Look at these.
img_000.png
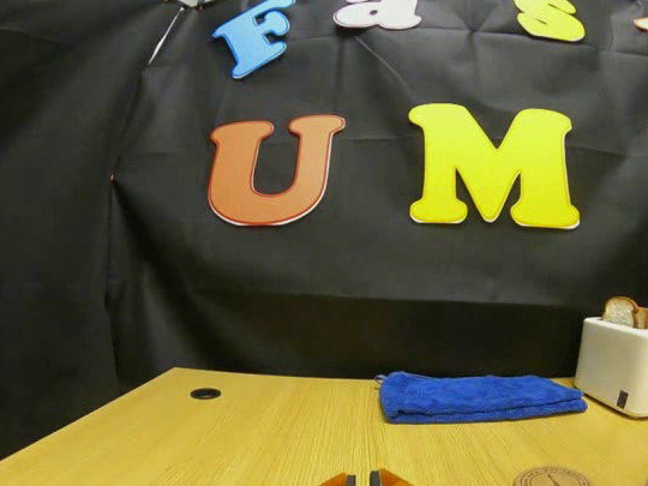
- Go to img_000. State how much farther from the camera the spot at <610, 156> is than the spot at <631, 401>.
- roughly 0.247 meters
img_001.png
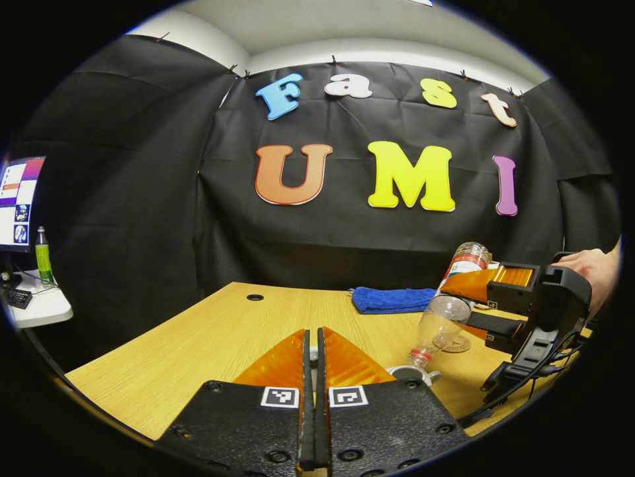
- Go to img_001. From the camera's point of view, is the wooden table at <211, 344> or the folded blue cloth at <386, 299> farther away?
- the folded blue cloth
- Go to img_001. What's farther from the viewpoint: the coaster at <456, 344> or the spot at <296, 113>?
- the spot at <296, 113>
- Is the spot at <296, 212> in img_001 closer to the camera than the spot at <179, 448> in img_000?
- no
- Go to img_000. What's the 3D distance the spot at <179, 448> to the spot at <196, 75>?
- roughly 0.998 meters
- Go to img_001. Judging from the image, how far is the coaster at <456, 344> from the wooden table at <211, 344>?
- roughly 0.469 meters
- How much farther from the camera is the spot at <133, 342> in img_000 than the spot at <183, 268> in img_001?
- 0.109 meters
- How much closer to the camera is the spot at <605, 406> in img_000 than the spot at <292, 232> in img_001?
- 0.286 meters
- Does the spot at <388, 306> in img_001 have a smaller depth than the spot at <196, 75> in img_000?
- yes
